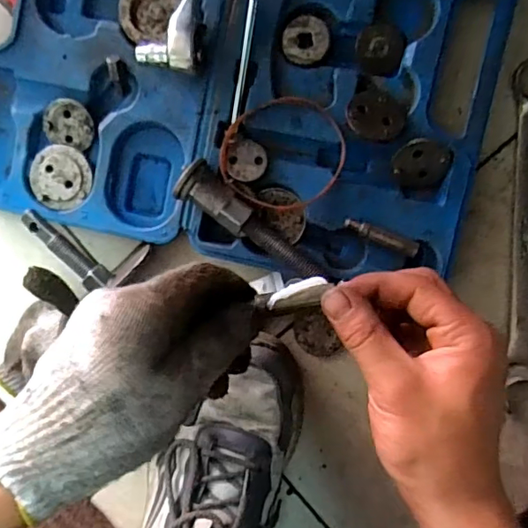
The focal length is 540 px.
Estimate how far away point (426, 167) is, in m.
0.39
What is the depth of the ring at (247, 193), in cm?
38.9
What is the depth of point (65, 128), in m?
0.41
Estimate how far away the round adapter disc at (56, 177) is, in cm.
42.5
